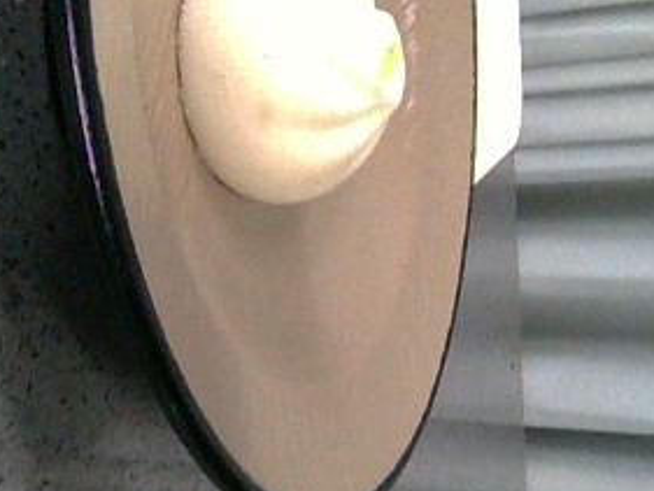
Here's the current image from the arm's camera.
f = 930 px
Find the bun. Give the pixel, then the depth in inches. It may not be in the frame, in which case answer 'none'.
x=285, y=59, 6.9 inches
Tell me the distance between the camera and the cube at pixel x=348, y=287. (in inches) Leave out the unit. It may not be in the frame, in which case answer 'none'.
none
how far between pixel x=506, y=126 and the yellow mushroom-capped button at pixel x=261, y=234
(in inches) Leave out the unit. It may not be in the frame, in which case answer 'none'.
none
